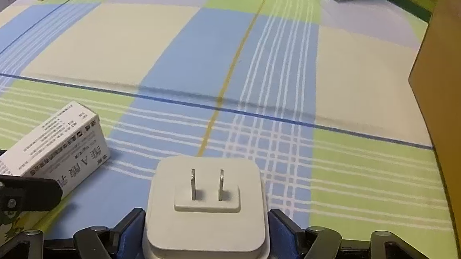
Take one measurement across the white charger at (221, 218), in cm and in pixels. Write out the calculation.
Physical size ≈ 5.2 cm
Endpoints: (146, 215), (267, 220)
Size in pixels = √((267 - 146)² + (220 - 215)²) = 121 px
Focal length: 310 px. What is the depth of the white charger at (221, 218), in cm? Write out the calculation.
Distance = focal length · physical size / size in pixels = 310 · 5.2 / 121 = 13.3 cm
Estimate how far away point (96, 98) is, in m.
0.24
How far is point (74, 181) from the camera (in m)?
0.18
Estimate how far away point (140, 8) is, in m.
0.36
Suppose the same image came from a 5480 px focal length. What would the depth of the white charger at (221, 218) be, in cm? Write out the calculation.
Distance = focal length · physical size / size in pixels = 5480 · 5.2 / 121 = 235.5 cm
